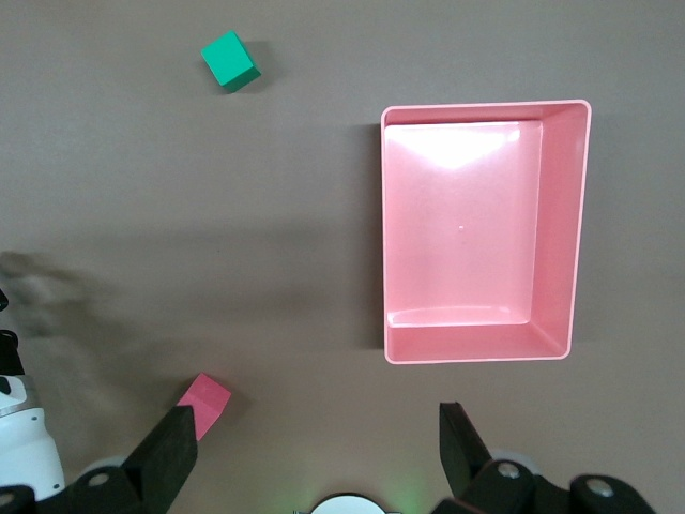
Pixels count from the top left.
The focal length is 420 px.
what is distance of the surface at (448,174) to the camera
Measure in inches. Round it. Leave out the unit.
23
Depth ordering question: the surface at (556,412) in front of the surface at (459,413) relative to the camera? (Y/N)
N
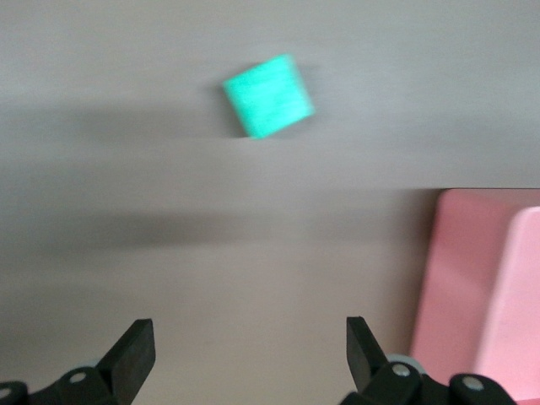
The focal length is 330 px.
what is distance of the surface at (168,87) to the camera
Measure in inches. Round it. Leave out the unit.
11
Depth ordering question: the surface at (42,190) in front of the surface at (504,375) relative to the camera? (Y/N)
Y
